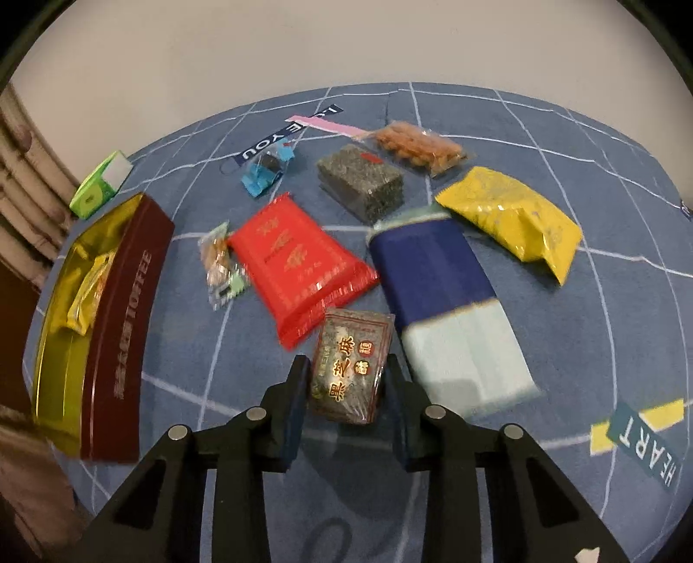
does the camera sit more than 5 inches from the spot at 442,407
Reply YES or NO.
NO.
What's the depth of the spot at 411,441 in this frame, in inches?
2.7 inches.
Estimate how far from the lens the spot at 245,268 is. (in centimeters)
16.4 centimeters.
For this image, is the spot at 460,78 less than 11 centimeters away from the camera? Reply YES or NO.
NO.
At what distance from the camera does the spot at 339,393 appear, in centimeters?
10.5 centimeters.
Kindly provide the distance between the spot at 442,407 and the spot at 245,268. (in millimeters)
140 millimeters.
